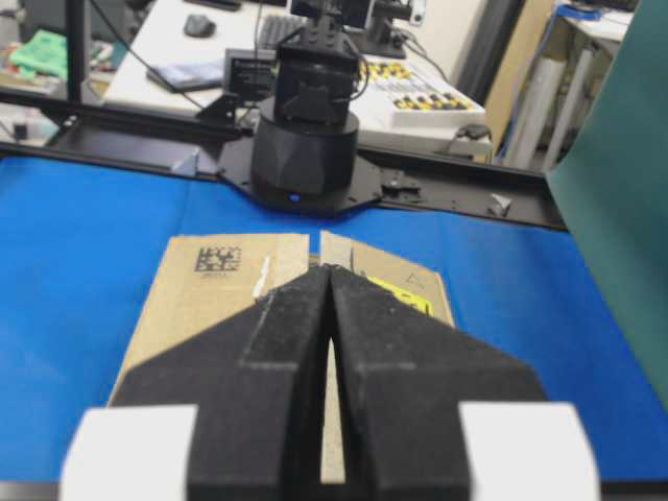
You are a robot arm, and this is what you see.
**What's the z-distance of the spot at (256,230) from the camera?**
Approx. 74.5 cm.

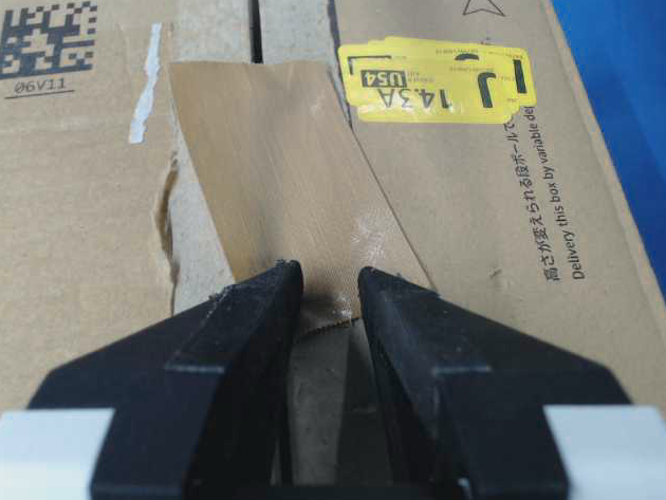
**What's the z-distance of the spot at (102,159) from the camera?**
Approx. 19.6 cm.

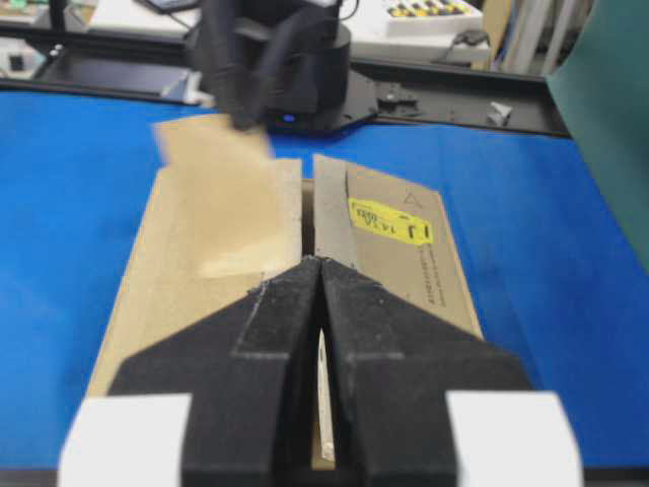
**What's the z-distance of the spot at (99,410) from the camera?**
Approx. 8.2 cm.

